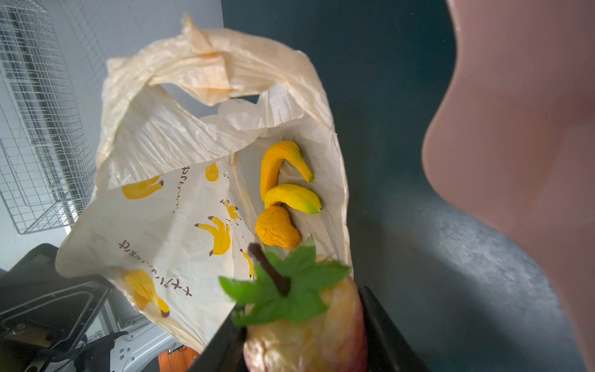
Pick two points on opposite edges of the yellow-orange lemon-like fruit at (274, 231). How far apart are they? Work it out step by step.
Actual size ≈ 6.2 cm
Edges: (260, 239), (291, 222)
Apparent size = √((291 − 260)² + (239 − 222)²) = 35 px
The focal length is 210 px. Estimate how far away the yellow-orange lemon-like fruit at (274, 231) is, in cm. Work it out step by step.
Depth = focal length × actual size ÷ apparent size = 210 × 6.2 ÷ 35 = 37.2 cm
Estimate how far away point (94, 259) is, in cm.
16.2
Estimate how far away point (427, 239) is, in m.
0.176
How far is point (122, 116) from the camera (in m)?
0.104
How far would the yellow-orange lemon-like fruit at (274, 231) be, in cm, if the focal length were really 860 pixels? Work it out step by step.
Depth = focal length × actual size ÷ apparent size = 860 × 6.2 ÷ 35 = 152.3 cm
